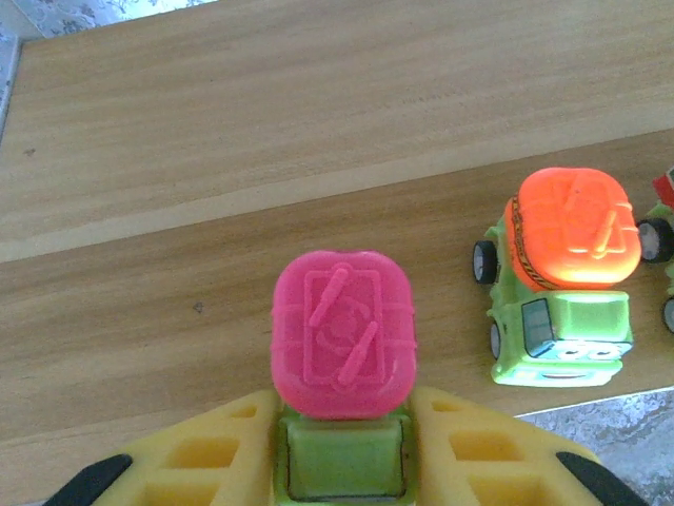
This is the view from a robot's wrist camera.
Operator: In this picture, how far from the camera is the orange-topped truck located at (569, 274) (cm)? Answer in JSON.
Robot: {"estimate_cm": 8.8}
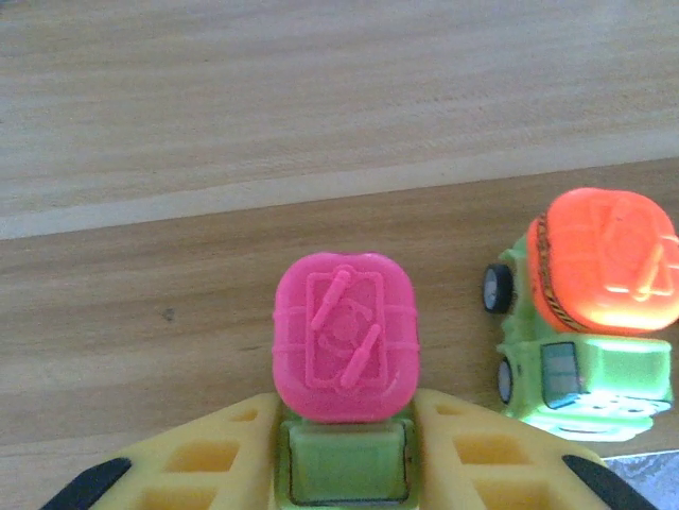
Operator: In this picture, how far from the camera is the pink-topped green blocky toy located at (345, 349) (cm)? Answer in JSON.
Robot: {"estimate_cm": 7.2}
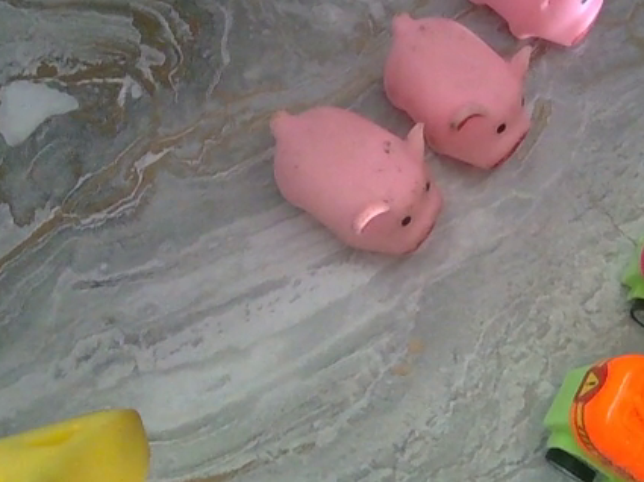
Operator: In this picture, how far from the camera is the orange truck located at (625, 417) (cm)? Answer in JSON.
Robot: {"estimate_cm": 12.5}
